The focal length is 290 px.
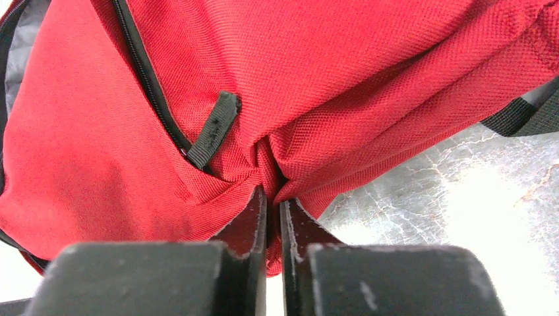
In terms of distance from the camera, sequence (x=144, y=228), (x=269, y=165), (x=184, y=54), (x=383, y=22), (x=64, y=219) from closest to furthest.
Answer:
1. (x=383, y=22)
2. (x=269, y=165)
3. (x=184, y=54)
4. (x=144, y=228)
5. (x=64, y=219)

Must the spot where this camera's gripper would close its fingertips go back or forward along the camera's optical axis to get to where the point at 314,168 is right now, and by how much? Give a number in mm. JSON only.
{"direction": "back", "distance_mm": 36}

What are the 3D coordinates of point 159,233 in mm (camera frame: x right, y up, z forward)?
(-80, -50, 191)

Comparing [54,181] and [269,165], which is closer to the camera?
[269,165]

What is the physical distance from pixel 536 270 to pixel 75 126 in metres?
0.320

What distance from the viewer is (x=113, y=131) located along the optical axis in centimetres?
19.4

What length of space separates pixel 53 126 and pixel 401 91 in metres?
0.254

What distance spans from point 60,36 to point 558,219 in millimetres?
328

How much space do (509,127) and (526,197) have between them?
4.4 centimetres

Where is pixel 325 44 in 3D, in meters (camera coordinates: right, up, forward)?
(0.016, 0.038, 0.094)

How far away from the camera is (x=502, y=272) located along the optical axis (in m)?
0.170

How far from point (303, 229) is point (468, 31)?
0.259 ft

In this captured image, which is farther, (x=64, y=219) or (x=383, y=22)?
(x=64, y=219)

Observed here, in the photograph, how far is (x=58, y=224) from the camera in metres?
0.226

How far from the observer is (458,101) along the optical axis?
4.06 inches

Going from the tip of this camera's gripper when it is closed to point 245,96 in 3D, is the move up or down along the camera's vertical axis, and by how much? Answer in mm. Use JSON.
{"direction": "up", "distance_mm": 41}

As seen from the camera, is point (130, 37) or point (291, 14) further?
point (130, 37)

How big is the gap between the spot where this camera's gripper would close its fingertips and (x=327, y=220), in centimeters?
9.1

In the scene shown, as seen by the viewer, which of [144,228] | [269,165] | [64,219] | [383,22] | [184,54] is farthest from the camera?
[64,219]

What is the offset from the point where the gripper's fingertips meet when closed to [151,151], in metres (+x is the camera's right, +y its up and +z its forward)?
(-0.077, 0.022, 0.026)

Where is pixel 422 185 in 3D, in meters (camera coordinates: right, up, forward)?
(0.096, -0.018, 0.190)

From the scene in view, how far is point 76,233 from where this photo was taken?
8.74 inches

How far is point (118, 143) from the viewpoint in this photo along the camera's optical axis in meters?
0.195

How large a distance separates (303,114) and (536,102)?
13.2 centimetres

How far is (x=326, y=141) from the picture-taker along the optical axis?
105 mm

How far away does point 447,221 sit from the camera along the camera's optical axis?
0.184 m

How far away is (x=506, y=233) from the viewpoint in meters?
0.168
